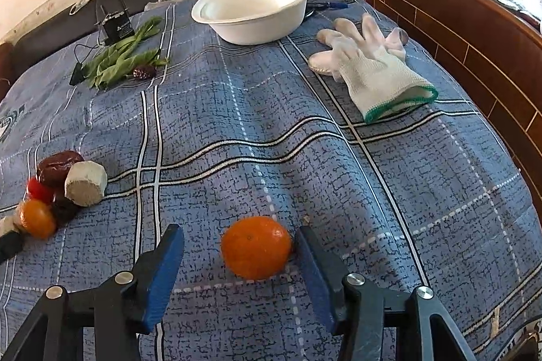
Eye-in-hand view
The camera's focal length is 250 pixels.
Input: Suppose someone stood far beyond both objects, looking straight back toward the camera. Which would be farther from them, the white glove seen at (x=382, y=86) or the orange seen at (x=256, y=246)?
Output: The orange
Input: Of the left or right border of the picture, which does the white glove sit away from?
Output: Left
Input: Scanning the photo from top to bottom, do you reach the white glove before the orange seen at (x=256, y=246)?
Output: Yes
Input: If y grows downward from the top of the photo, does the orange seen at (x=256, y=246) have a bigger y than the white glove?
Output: Yes
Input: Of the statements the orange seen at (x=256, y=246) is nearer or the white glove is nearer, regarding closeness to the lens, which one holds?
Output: The orange is nearer
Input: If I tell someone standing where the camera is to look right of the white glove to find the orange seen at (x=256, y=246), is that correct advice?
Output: No
